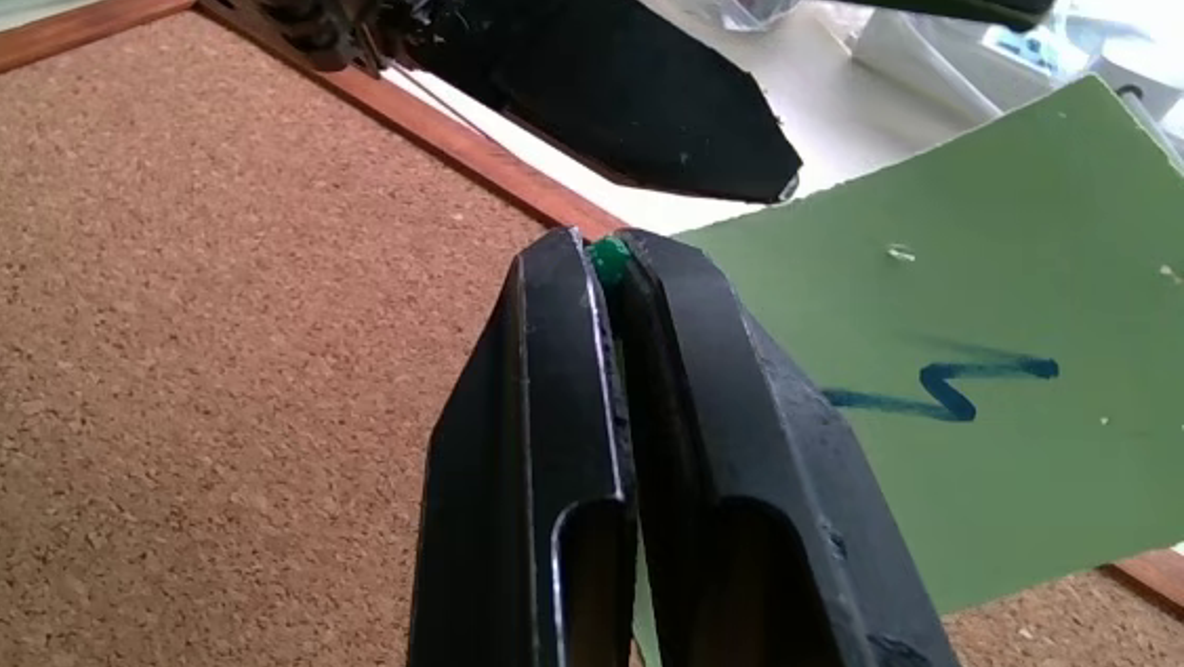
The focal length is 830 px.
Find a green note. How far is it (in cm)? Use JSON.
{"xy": [1008, 259], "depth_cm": 10.7}
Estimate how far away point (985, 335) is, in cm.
10.5
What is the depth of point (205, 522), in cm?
16.7
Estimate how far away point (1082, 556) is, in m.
0.096
